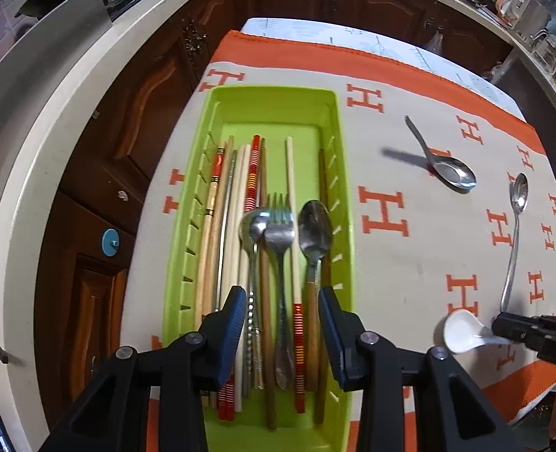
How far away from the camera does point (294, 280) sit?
0.18 m

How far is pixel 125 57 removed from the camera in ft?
0.63

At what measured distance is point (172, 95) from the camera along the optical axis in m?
0.38

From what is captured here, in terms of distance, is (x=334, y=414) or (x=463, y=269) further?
(x=463, y=269)

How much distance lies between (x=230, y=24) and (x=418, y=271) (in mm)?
813

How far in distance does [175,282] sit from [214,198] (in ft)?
0.27

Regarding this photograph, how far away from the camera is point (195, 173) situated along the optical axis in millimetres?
174

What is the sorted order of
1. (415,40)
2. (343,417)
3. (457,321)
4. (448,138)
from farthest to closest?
(415,40), (448,138), (457,321), (343,417)

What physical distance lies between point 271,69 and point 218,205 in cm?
19.8

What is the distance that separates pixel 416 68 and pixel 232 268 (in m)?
0.41

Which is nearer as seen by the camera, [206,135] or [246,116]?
[206,135]

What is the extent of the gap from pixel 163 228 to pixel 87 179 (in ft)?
0.43

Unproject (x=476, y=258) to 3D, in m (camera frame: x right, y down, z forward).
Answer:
(0.209, 0.034, 0.189)

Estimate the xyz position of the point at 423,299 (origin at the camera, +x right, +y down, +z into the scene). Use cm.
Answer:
(12.8, 6.5, 17.8)

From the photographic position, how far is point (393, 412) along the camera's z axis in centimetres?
4.1

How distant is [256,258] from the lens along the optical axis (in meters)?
0.18

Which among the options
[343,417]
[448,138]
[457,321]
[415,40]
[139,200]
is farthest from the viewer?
[415,40]

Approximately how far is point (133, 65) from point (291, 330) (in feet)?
1.21

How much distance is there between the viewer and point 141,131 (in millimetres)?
308

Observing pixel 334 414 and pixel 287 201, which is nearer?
pixel 334 414

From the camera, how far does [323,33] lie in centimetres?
31.6

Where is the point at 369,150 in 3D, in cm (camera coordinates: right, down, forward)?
(9.3, -7.7, 22.5)

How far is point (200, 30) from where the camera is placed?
0.39 meters
